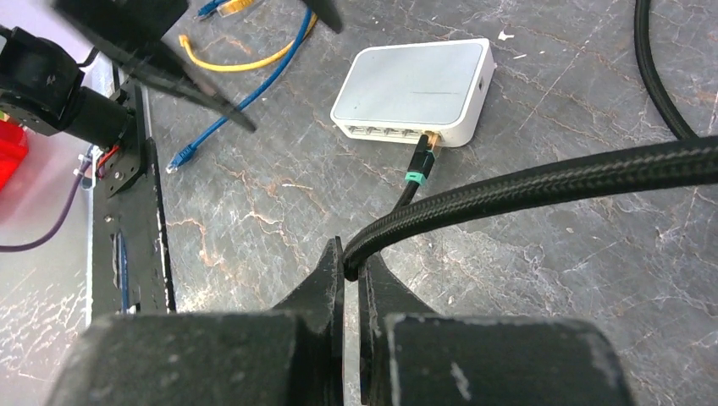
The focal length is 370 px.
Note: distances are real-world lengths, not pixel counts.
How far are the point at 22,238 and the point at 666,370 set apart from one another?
0.760m

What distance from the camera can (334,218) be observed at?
275 mm

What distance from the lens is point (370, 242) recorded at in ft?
0.323

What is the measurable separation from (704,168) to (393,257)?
19.2 centimetres

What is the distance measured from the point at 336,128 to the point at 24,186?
2.127ft

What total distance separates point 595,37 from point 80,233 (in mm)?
574

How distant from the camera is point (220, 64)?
1.425 feet

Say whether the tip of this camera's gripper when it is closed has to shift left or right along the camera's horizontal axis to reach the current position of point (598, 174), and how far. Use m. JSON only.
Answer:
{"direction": "right", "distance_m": 0.044}

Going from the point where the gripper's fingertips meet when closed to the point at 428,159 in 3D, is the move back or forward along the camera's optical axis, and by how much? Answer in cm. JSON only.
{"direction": "forward", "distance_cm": 7.7}

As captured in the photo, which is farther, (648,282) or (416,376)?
(648,282)

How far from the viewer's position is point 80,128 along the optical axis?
43.6 centimetres

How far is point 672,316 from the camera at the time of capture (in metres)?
0.163

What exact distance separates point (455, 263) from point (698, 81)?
0.513 ft

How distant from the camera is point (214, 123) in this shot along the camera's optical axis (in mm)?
372

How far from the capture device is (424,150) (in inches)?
8.93

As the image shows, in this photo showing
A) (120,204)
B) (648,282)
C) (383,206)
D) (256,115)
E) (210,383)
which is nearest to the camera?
(210,383)

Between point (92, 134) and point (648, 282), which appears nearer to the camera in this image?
point (648, 282)

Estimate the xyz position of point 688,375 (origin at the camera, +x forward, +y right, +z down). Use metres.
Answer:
(0.154, 0.141, 0.073)

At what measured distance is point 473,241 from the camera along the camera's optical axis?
0.218 m

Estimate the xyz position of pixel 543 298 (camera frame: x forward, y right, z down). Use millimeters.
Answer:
(190, 97, 49)

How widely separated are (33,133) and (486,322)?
0.931m

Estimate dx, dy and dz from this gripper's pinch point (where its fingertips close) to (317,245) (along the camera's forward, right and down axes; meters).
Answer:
(0.125, -0.029, 0.014)

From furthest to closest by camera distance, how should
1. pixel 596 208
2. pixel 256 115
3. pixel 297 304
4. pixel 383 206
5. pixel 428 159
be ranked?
pixel 256 115 → pixel 383 206 → pixel 428 159 → pixel 596 208 → pixel 297 304

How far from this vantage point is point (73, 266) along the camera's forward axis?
1.466 ft

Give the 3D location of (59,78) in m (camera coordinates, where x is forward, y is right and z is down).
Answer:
(0.394, -0.323, -0.137)

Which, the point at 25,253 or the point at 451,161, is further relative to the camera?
the point at 25,253

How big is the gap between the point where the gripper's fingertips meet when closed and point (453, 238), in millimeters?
97
